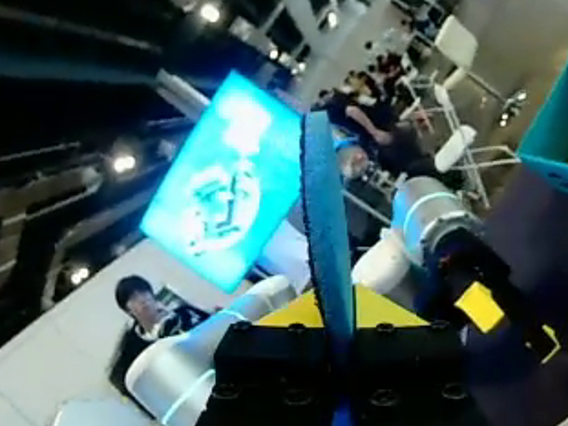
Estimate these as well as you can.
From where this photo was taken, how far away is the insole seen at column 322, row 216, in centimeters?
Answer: 9.3 centimeters
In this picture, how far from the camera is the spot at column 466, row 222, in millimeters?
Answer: 444 millimeters
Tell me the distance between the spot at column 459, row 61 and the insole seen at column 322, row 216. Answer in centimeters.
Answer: 307.5 centimeters
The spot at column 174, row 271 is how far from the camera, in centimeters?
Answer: 425.5 centimeters
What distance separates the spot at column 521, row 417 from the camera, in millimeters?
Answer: 479 millimeters
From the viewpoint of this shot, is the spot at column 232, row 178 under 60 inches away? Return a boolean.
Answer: False
